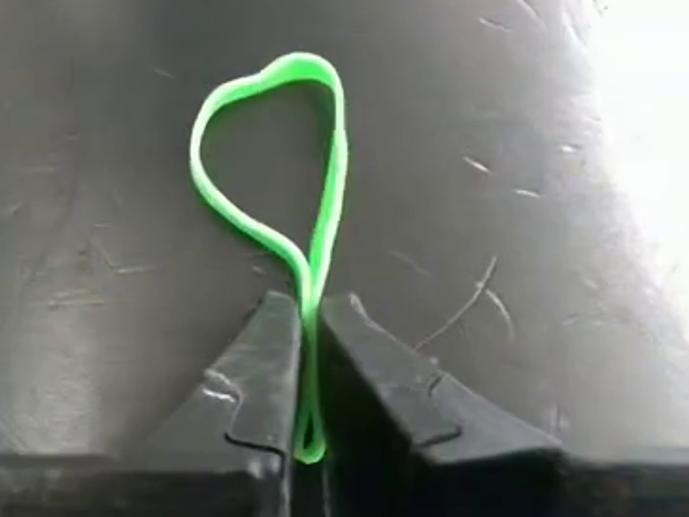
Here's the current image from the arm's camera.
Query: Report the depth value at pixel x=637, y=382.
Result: ~12.3 cm
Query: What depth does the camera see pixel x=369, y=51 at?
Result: ~12.6 cm
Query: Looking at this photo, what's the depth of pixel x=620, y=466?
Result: ~3.9 cm
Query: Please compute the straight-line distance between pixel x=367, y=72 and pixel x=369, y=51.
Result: ~0.5 cm
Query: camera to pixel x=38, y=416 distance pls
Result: ~9.4 cm
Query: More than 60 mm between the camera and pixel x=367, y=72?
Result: yes
